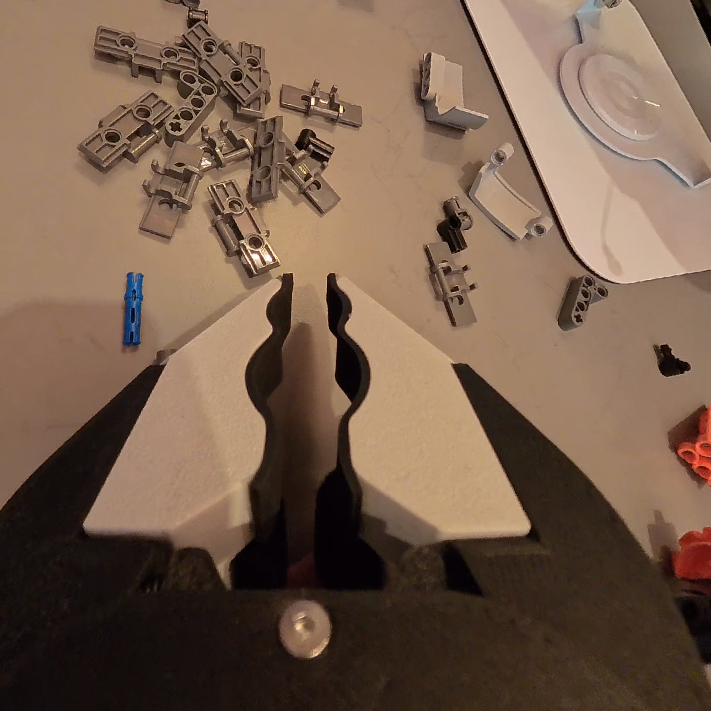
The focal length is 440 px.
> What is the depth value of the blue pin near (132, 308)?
13.4 cm.
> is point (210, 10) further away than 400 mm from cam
Nope.
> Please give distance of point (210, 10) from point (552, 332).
21.3 cm.
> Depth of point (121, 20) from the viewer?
16.2 cm.
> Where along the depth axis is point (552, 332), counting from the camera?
21.4 cm.
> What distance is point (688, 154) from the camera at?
29.2 cm.
